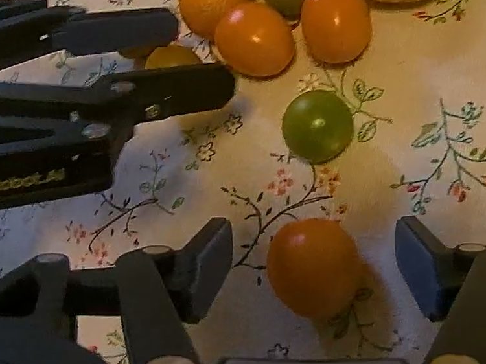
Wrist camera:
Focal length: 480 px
**Question:** How wide is the lone orange tomato, for grasping purposes (cm)?
**Answer:** 3.3

**Question:** Say the depth of the lone orange tomato. Measure in cm.
**Answer:** 15.3

